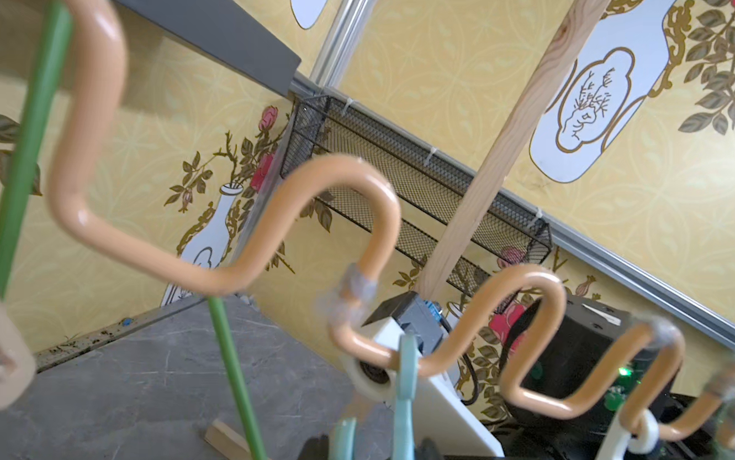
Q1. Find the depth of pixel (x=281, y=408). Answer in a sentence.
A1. Pixel (x=281, y=408) appears at a camera distance of 20.7 inches.

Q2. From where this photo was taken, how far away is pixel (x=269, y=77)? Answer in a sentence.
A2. Seen from the camera, pixel (x=269, y=77) lies at a depth of 12.3 inches.

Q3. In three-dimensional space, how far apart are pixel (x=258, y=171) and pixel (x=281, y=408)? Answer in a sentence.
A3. A string stretched from pixel (x=258, y=171) to pixel (x=281, y=408) would measure 15.1 inches.

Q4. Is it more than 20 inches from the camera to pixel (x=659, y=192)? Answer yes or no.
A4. Yes

